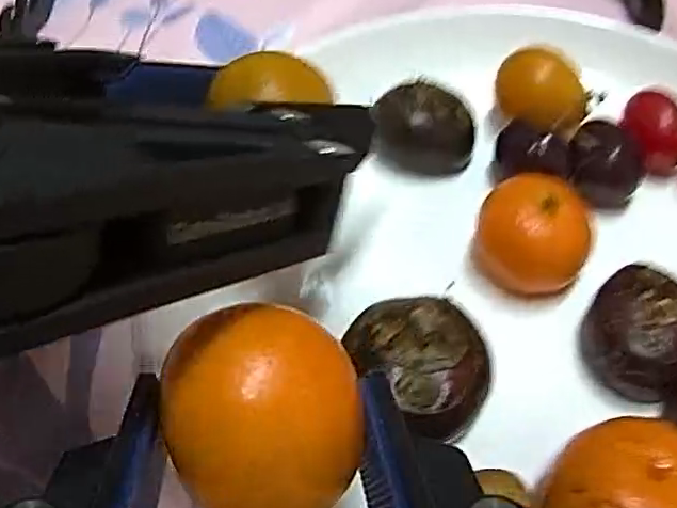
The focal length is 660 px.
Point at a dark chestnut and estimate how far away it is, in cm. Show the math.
Position in the image: (432, 355)
Endpoints: (376, 303), (475, 413)
Size in the image = √((475 − 376)² + (413 − 303)²) = 148 px
Real size ≈ 3.9 cm
Depth = focal length × real size / size in the image = 660 × 3.9 / 148 = 17.4 cm
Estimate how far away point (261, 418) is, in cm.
10.3
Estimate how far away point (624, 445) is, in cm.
12.7
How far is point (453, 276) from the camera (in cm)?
20.8
